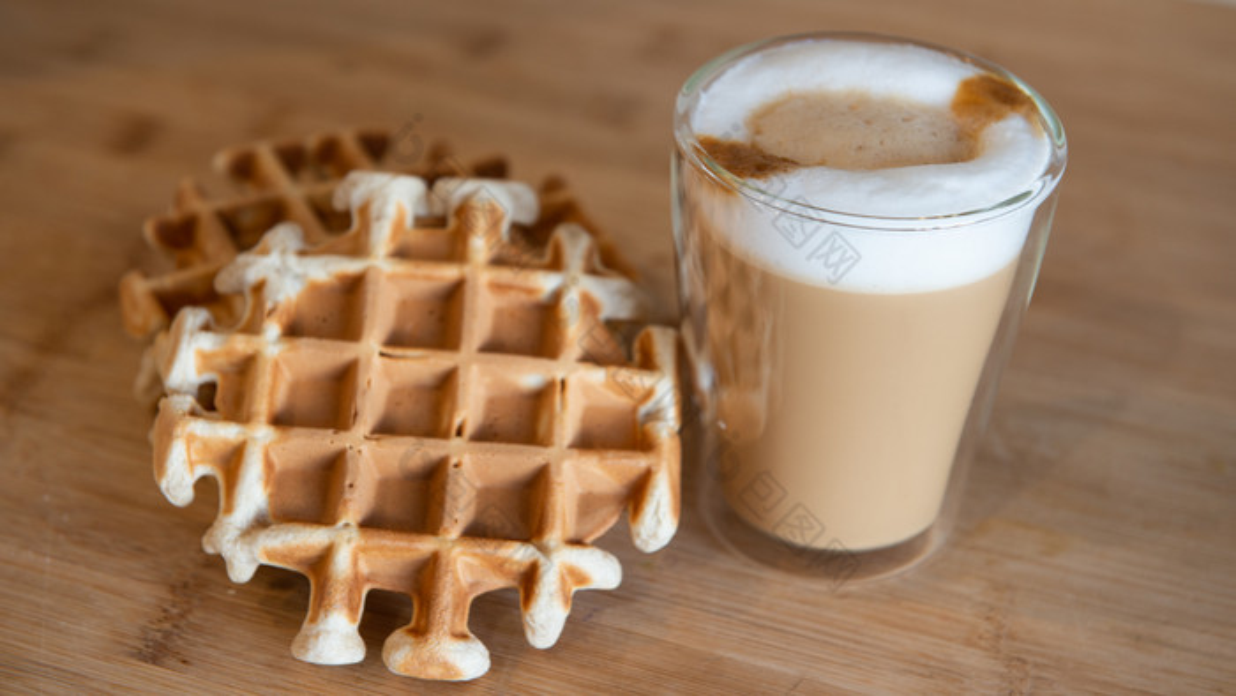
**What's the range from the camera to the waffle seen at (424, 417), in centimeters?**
around 41.5 centimeters

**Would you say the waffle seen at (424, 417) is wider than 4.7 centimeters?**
yep

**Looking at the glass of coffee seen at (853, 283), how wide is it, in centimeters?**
around 7.7 centimeters

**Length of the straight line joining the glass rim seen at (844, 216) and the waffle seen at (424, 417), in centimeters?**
around 11.3 centimeters

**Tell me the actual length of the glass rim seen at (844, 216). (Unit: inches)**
around 3.3 inches

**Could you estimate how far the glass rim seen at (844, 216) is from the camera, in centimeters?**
around 36.3 centimeters

